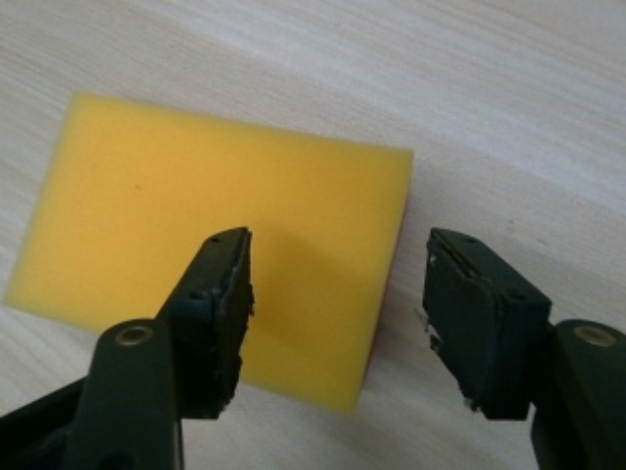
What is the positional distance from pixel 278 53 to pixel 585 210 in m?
0.116

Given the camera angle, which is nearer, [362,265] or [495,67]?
[362,265]

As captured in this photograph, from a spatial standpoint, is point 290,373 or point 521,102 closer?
point 290,373

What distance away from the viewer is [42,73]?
17.3 centimetres

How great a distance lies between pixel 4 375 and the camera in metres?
0.156

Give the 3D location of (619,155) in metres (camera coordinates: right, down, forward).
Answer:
(0.094, -0.024, 0.132)

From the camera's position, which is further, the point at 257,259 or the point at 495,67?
the point at 495,67

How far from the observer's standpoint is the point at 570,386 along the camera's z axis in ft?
0.197

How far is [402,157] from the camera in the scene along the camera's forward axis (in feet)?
0.363

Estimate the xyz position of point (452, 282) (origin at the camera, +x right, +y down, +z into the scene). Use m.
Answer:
(0.028, 0.010, 0.085)

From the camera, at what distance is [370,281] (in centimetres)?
10.7

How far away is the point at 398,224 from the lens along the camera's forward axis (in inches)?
4.28

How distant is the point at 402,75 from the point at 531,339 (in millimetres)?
106

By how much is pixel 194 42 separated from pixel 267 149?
0.255ft

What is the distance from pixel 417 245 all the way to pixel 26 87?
171 millimetres

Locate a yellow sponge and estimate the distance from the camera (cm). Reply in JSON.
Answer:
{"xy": [182, 226], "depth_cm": 11.8}

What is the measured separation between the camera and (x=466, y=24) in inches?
5.75

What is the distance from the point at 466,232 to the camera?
0.136m
